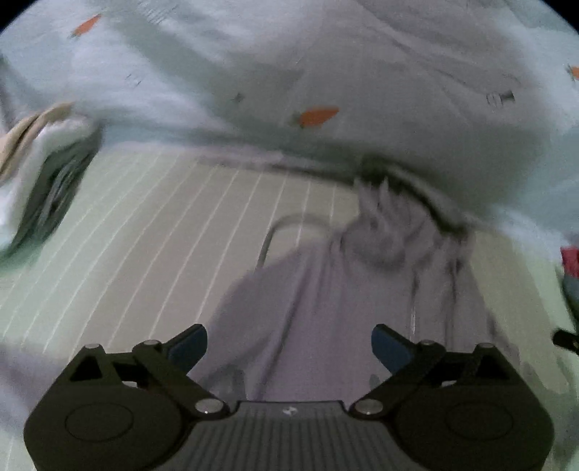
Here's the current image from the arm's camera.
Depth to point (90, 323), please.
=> about 22.2 centimetres
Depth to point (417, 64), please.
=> about 25.0 centimetres
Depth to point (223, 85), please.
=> about 32.5 centimetres
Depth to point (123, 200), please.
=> about 33.9 centimetres
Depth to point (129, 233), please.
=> about 30.3 centimetres
